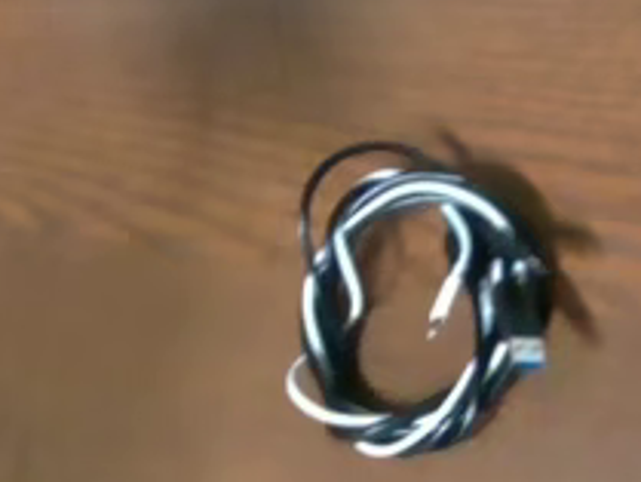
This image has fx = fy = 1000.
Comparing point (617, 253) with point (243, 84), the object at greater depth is point (243, 84).
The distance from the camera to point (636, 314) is 364 mm.
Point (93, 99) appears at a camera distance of 593 mm.
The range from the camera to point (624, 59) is 404 mm.
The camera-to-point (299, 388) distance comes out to 440 mm.
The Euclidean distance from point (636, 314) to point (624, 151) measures 68 mm.
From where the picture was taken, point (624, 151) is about 389 mm away.
